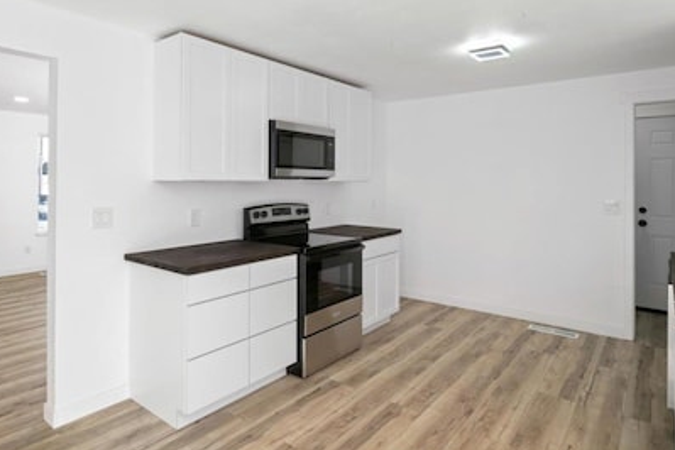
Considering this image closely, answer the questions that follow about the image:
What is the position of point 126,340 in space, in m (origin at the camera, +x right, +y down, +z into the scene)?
(-1.35, 0.73, 2.79)

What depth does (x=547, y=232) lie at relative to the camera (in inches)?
181

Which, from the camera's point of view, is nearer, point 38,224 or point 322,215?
point 322,215

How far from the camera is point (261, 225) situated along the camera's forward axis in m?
3.68

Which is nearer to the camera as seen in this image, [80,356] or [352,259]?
[80,356]

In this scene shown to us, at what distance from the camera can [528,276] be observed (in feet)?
15.5

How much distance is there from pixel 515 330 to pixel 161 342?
3202mm

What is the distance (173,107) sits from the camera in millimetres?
2670

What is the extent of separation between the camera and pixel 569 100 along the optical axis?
4341 millimetres

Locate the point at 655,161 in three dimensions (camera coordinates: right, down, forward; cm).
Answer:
(319, -68, 496)

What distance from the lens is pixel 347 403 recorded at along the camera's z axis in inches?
115

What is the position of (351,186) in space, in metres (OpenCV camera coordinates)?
(0.12, -0.44, 4.95)

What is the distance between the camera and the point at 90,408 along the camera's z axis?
2.62 metres

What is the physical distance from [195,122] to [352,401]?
201 centimetres

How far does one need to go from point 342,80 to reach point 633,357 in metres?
3.24

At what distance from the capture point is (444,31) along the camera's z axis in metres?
2.82

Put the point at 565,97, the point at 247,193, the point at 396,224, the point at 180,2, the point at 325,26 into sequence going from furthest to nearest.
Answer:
the point at 396,224 > the point at 565,97 > the point at 247,193 > the point at 325,26 > the point at 180,2

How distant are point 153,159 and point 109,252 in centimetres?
65

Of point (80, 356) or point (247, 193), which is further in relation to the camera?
point (247, 193)

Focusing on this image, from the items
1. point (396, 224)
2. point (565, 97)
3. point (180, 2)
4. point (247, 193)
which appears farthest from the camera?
point (396, 224)

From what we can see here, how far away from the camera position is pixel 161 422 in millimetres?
2598

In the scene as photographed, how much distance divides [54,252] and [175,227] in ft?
2.70

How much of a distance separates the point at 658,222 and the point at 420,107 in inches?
104
